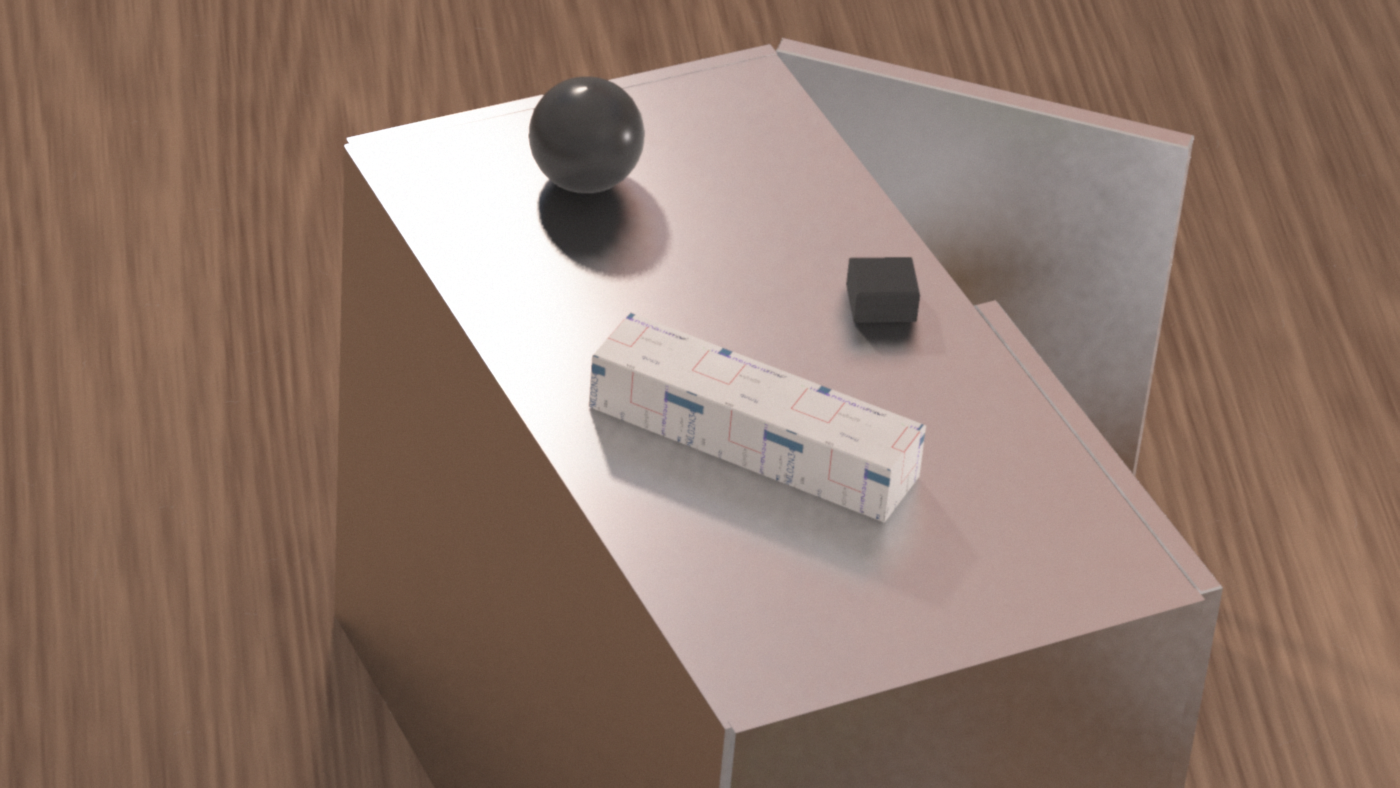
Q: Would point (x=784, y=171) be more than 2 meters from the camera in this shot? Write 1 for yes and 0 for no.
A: 1
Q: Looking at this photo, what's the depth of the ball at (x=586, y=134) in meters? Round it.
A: 2.6
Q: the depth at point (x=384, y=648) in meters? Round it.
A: 2.8
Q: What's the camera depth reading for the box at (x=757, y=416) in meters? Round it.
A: 2.4
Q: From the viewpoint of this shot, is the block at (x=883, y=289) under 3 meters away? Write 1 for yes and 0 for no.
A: 1
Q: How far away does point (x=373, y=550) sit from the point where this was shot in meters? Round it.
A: 2.8
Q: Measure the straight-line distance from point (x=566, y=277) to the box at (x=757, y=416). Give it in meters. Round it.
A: 0.2
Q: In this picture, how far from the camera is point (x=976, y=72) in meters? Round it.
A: 3.4
